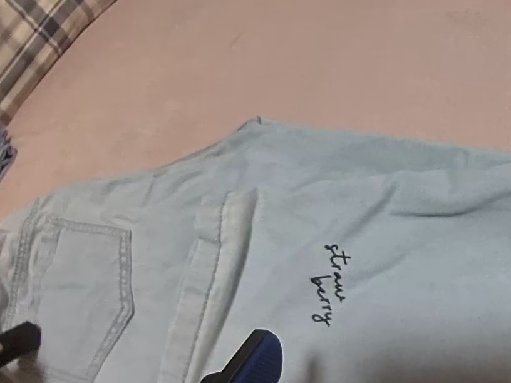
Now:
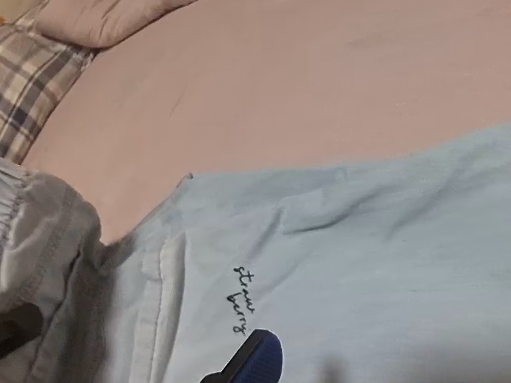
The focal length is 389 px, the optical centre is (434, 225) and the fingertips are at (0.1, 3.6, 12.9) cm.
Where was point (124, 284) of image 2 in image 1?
[163, 238]
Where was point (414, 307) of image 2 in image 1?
out of view
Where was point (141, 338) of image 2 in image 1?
[184, 311]
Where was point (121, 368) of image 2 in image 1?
[151, 344]
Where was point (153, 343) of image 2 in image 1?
[200, 319]
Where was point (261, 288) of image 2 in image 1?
[357, 274]
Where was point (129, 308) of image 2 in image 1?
[167, 269]
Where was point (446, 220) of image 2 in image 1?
out of view
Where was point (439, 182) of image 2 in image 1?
out of view
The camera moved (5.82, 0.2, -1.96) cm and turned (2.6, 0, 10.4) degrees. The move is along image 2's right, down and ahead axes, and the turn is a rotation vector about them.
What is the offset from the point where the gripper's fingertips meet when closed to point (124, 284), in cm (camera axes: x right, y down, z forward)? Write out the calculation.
In image 1: (163, 238)
Lens distortion: too large to triangulate
Estimated depth ≈ 19.0 cm
Right of the camera ≈ -20.0 cm
Down from the camera ≈ 3.8 cm
Offset = (right, down, depth) - fingertips = (-20.0, 3.8, 19.0) - (0.1, 3.6, 12.9) = (-20.1, 0.2, 6.1) cm
Between the fingers? no
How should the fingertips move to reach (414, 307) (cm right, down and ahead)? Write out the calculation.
In image 1: out of view, so can't triangulate
Estimated depth ≈ 16.8 cm
Right of the camera = (x - centre x) × depth / focal length = (414 - 434) × 16.8 / 389 = -0.9 cm
Down from the camera = (y - centre y) × depth / focal length = (307 - 225) × 16.8 / 389 = 3.5 cm
Offset = (right, down, depth) - fingertips = (-0.9, 3.5, 16.8) - (0.1, 3.6, 12.9) = (-1.0, -0.1, 3.9) cm
Between the fingers? no
